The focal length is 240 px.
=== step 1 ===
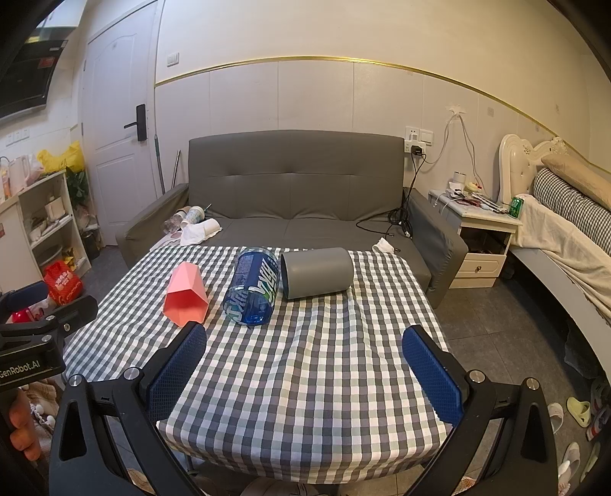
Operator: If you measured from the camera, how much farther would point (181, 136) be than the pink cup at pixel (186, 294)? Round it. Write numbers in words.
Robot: eighty-six centimetres
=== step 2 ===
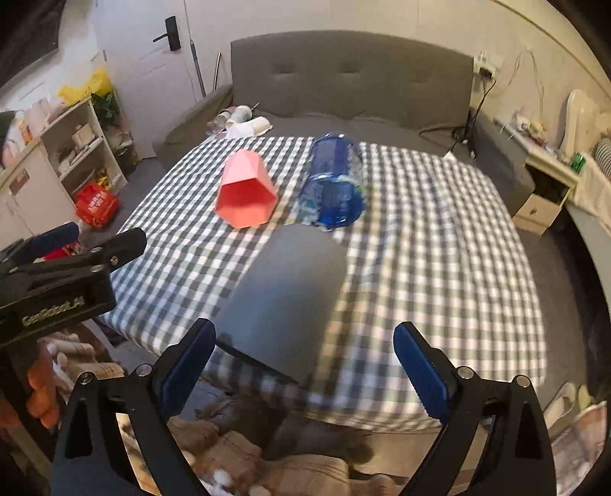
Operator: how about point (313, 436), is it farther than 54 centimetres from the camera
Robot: no
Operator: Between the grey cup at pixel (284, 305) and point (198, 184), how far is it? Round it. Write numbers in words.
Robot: twenty-nine centimetres
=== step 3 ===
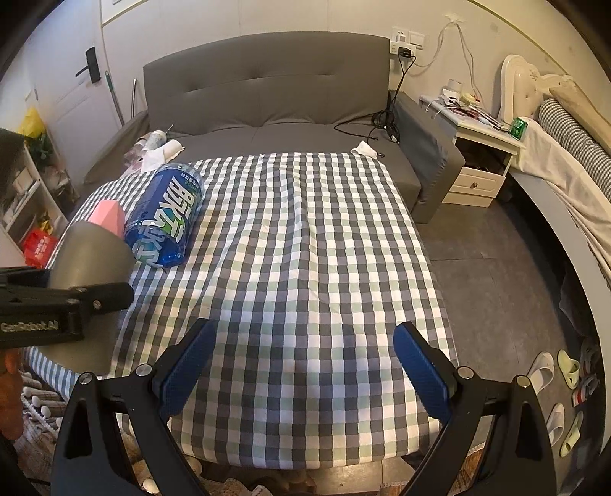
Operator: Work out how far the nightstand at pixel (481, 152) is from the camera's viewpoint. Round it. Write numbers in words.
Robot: ninety-eight centimetres
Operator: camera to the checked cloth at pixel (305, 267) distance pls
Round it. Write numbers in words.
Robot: twenty-one centimetres
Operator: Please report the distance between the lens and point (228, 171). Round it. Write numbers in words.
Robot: thirty-two centimetres
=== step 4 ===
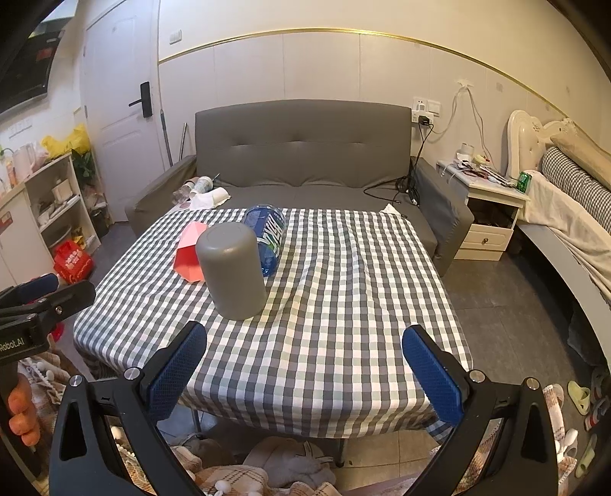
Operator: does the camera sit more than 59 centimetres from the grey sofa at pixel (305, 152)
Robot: yes
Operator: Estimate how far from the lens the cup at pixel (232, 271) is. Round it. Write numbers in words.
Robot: twenty-three centimetres
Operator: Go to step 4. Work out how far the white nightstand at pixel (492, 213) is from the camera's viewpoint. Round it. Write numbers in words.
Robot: one hundred twelve centimetres
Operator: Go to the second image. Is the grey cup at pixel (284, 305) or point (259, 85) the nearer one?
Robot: the grey cup at pixel (284, 305)
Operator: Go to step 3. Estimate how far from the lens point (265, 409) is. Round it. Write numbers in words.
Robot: fourteen centimetres
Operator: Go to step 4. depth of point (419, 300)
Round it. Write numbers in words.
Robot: twenty-nine centimetres
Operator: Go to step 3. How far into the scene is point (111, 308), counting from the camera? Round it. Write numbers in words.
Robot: ten centimetres
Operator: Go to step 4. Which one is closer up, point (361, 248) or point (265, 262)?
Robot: point (265, 262)
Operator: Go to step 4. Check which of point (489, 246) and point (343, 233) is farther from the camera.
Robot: point (489, 246)
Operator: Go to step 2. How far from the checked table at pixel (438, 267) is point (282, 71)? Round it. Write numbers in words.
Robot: one hundred ten centimetres
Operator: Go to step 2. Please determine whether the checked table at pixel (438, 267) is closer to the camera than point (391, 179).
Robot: yes
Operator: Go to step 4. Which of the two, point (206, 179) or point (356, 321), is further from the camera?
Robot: point (206, 179)
